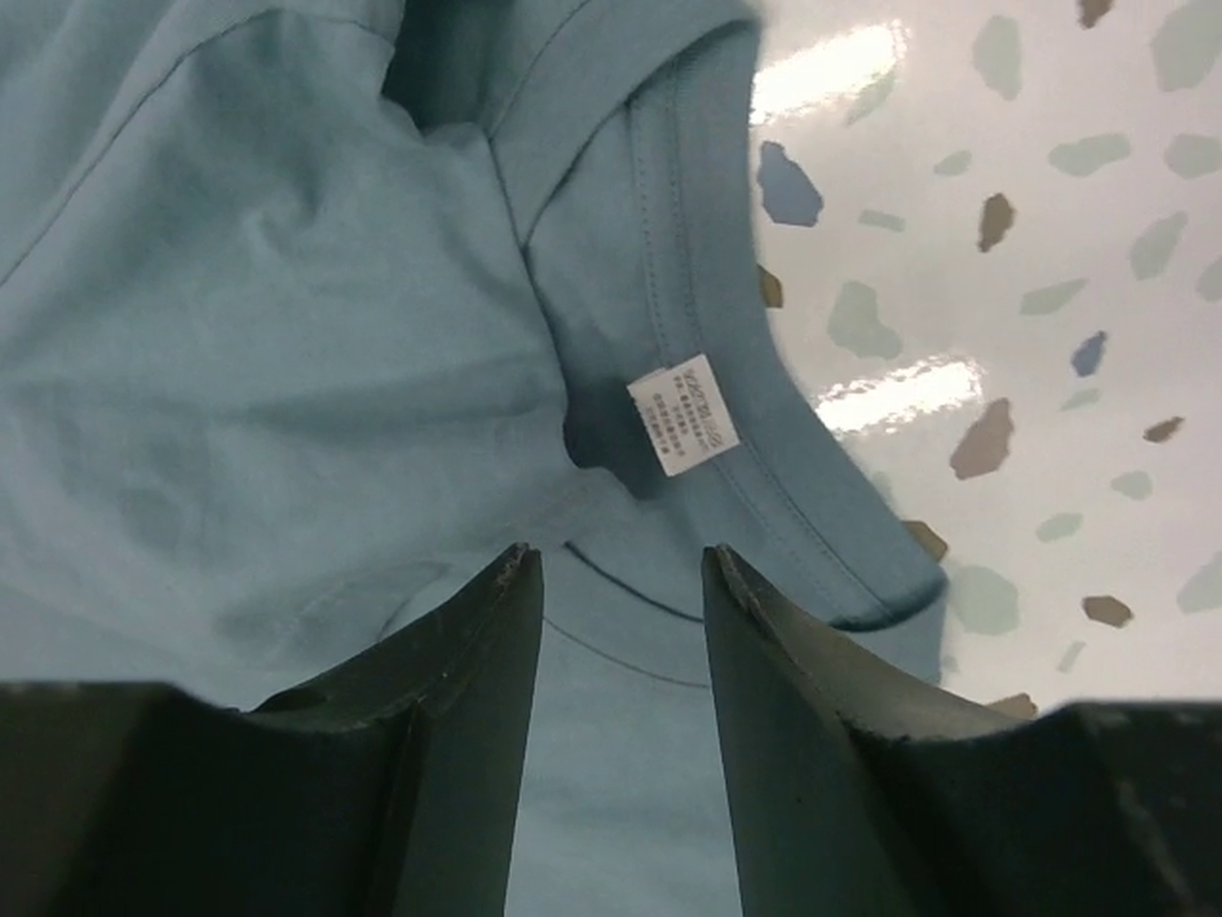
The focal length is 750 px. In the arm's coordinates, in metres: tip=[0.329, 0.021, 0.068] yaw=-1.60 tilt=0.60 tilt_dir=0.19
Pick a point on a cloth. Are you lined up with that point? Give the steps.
Cloth: at (333, 323)
Where the gripper would land if it went straight down: (653, 475)
Error right in the image ≈ -0.086 m
Error up in the image ≈ 0.040 m
Image right, in the arm's axes = (cos(yaw), sin(yaw)) = (cos(-1.60), sin(-1.60)) = (-0.029, -1.000)
Image up, in the arm's axes = (-sin(yaw), cos(yaw)) = (1.000, -0.029)
Move = error right * image right + error up * image up = -0.086 * (-0.029, -1.000) + 0.040 * (1.000, -0.029) = (0.042, 0.085) m
Goal = tip + move = (0.329, 0.021) + (0.042, 0.085) = (0.371, 0.106) m
Length of the move = sqrt(0.042^2 + 0.085^2) = 0.095 m
Lined up (within 0.02 m)? 0.095 >= 0.02, so no
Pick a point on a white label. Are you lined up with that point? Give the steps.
White label: at (680, 405)
Where the gripper would land if it went straight down: (653, 475)
Error right in the image ≈ 0.008 m
Error up in the image ≈ 0.021 m
Image right, in the arm's axes = (cos(yaw), sin(yaw)) = (cos(-1.60), sin(-1.60)) = (-0.029, -1.000)
Image up, in the arm's axes = (-sin(yaw), cos(yaw)) = (1.000, -0.029)
Move = error right * image right + error up * image up = 0.008 * (-0.029, -1.000) + 0.021 * (1.000, -0.029) = (0.021, -0.009) m
Goal = tip + move = (0.329, 0.021) + (0.021, -0.009) = (0.350, 0.012) m
Length of the move = sqrt(0.021^2 + (-0.009)^2) = 0.023 m
Lined up (within 0.02 m)? 0.023 >= 0.02, so no
